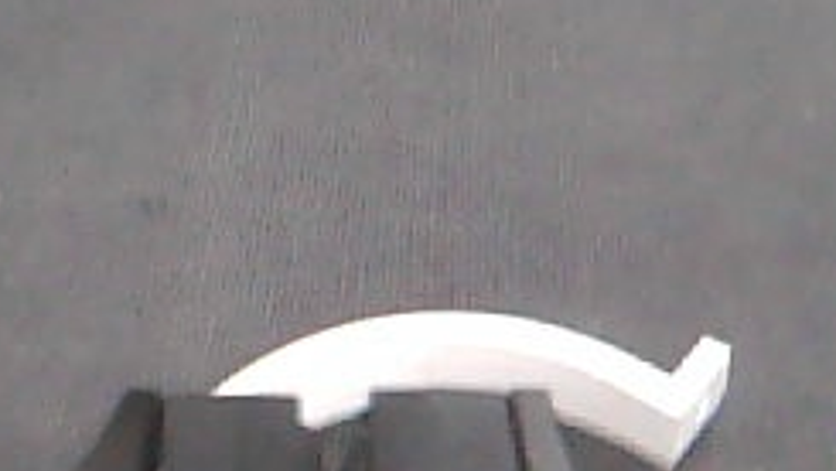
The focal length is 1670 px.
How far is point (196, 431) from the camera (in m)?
0.103
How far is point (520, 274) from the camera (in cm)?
46.7
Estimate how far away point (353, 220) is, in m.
0.491
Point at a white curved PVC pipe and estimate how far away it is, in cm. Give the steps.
Location: (619, 397)
Endpoints: (265, 355), (719, 407)
Apparent size = √((719 - 265)² + (407 - 355)²) = 457 px
Actual size ≈ 11.5 cm
Depth = focal length · actual size / apparent size = 1670 · 11.5 / 457 = 42.0 cm
